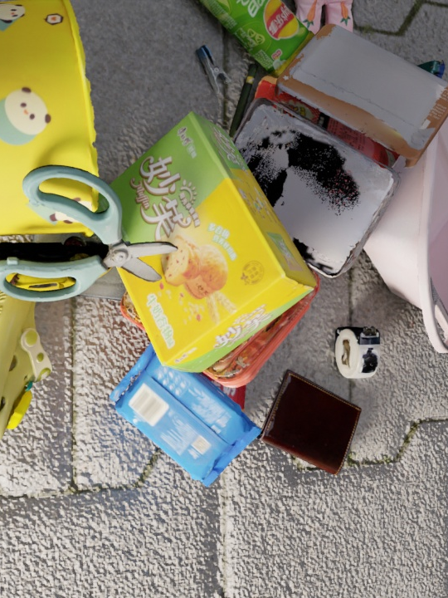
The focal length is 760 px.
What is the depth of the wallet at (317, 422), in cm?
96.2
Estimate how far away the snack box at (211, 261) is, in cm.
76.1
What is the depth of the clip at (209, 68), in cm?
90.0
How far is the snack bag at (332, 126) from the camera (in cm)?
94.0
